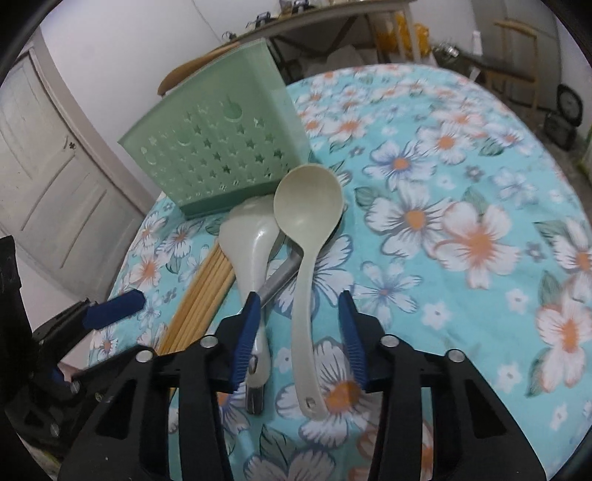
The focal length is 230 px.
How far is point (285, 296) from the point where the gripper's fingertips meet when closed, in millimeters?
17

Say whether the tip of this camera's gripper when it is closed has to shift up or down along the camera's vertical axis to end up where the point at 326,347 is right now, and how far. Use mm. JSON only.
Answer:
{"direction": "down", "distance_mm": 20}

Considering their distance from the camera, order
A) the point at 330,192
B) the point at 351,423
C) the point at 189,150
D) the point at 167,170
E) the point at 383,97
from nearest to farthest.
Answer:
1. the point at 351,423
2. the point at 330,192
3. the point at 189,150
4. the point at 167,170
5. the point at 383,97

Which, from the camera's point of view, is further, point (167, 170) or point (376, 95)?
point (376, 95)

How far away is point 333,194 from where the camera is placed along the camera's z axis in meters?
0.154

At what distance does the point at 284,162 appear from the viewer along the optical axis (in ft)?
0.595

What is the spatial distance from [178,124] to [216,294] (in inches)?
5.79

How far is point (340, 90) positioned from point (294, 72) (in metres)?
1.275

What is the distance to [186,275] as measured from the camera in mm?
185

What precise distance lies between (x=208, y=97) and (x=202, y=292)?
0.497 ft

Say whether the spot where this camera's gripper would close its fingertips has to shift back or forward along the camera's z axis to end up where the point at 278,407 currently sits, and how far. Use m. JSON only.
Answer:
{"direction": "back", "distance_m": 0.028}

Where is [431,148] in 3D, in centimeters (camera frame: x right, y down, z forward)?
(11.8, -8.7, 17.2)

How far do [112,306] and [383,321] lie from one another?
17.6 centimetres

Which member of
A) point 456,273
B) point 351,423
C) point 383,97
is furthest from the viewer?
point 383,97

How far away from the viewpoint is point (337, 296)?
0.130 m

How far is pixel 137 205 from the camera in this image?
4.398 feet

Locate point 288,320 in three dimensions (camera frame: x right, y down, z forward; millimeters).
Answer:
(-9, 46, 131)

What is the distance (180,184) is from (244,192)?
80mm

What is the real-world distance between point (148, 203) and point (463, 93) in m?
1.703

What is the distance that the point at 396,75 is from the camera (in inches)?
11.81

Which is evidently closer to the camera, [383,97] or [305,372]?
[305,372]

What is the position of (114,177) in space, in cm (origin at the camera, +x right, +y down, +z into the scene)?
(-130.4, -45.4, 112.2)

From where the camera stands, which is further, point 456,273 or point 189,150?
point 189,150

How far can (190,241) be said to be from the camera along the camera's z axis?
21.3cm

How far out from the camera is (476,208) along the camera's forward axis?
0.414 feet

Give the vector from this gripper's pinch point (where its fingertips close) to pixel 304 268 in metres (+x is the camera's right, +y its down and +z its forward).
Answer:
(0.000, -0.021, 0.006)

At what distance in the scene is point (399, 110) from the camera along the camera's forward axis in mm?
228
